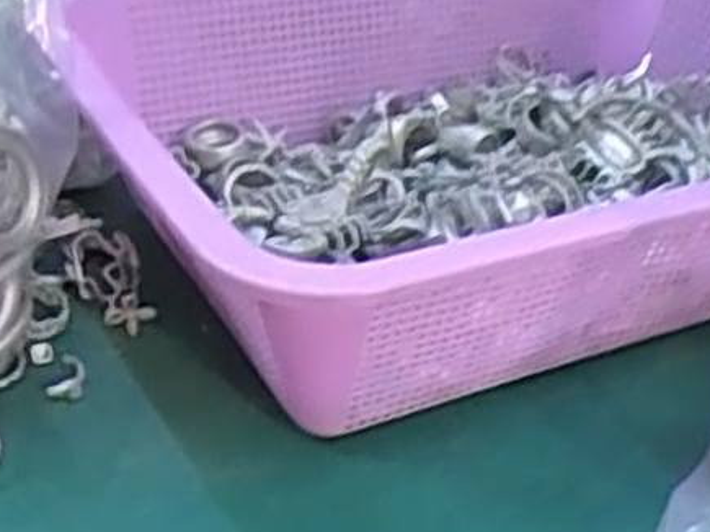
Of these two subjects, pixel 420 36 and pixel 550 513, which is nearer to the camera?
pixel 550 513

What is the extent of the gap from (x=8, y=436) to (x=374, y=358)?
11.2 centimetres

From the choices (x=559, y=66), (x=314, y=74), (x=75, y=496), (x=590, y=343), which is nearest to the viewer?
(x=75, y=496)

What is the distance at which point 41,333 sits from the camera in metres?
0.40

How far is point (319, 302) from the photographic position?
0.972 ft

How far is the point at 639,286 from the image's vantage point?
14.93 inches

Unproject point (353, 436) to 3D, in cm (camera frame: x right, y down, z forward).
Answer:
(0.0, 5.3, 36.9)

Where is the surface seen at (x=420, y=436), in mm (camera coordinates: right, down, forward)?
(21, 54, 375)

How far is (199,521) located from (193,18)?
217mm

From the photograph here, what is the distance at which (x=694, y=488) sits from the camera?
0.35 meters

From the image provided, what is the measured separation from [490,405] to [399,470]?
0.04 meters

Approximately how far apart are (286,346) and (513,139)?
183mm

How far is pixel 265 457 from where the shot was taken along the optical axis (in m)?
0.36

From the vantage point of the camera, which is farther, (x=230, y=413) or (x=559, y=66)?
(x=559, y=66)

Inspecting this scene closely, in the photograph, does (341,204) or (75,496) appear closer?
(75,496)

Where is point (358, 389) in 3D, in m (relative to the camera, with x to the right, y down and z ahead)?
(0.001, 0.036, 0.347)

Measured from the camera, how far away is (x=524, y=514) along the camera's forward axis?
0.35 meters

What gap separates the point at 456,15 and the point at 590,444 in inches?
8.84

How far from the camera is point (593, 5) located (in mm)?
554

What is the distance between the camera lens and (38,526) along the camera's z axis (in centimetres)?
33.4

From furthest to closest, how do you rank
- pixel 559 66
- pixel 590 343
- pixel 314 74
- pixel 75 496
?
1. pixel 559 66
2. pixel 314 74
3. pixel 590 343
4. pixel 75 496

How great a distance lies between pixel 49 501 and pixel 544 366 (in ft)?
0.53

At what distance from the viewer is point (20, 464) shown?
1.164ft
